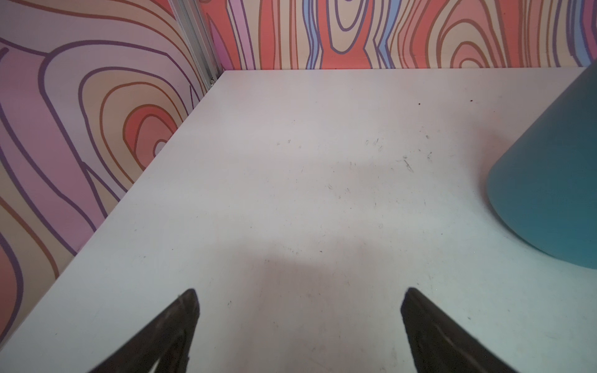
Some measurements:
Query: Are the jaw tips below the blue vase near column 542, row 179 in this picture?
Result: yes
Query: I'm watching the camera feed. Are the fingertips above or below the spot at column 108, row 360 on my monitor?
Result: above
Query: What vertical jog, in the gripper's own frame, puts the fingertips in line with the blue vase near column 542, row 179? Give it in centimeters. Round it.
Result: up: 3cm
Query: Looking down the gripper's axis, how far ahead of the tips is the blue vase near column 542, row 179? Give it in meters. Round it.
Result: roughly 0.06m
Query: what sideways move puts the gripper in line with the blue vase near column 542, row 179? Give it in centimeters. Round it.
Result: right: 16cm
